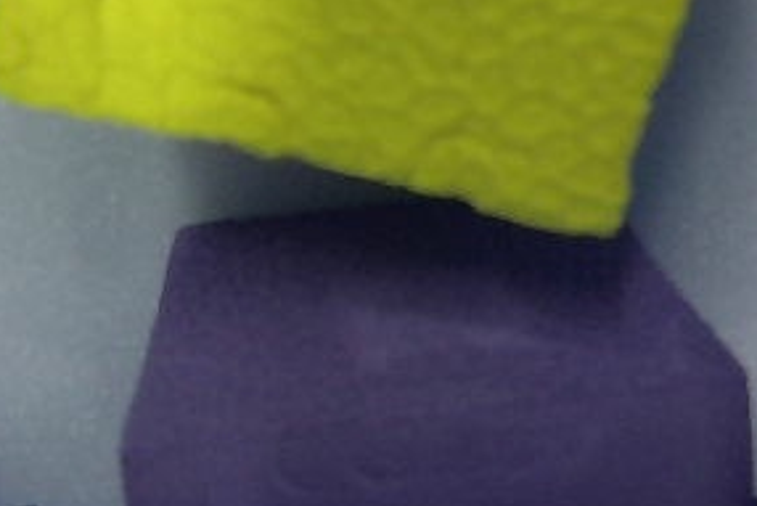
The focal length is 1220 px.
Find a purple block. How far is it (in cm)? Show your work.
Position in the image: (435, 446)
Edge pixels: (125, 470), (750, 470)
Size in pixels = 750 − 125 = 625 px
True size ≈ 5.9 cm
Distance = focal length × true size ÷ size in pixels = 1220 × 5.9 ÷ 625 = 11.5 cm
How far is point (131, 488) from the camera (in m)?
0.117
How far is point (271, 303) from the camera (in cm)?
14.0
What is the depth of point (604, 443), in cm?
11.5
